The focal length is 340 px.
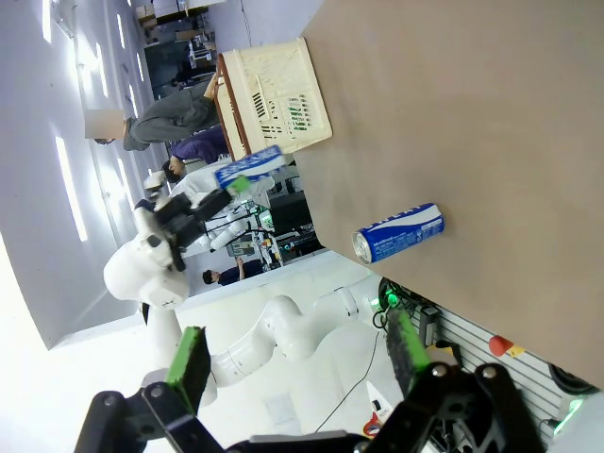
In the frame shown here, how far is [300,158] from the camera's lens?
1.086 meters

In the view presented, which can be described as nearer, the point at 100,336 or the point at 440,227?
the point at 440,227

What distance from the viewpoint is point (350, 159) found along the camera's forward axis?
0.723m

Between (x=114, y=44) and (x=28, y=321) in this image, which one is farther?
(x=114, y=44)

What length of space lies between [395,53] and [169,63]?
6886mm

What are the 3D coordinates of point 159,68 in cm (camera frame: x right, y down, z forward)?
(-289.5, -333.0, 585.4)

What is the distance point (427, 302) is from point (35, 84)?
3740 millimetres

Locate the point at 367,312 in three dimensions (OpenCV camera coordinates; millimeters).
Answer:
(198, 242, 1001)

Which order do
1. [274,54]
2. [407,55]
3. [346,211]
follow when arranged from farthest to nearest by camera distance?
[346,211] > [274,54] > [407,55]

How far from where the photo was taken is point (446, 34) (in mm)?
331

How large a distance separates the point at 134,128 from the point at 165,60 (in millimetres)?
5389

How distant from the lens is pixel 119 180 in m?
4.257

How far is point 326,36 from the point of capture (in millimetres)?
620

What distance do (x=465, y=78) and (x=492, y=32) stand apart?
0.240 feet

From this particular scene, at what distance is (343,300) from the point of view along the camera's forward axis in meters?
1.006

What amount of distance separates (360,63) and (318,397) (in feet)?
4.170

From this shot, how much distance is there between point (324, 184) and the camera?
3.089 ft

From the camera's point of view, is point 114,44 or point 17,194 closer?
point 17,194

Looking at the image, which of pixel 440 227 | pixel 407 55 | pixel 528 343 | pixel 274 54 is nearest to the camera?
pixel 528 343

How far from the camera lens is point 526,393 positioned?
1.724 ft

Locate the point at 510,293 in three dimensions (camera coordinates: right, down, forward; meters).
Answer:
(0.267, 0.078, 0.374)

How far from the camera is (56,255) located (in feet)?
7.788

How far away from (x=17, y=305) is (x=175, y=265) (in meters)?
1.948
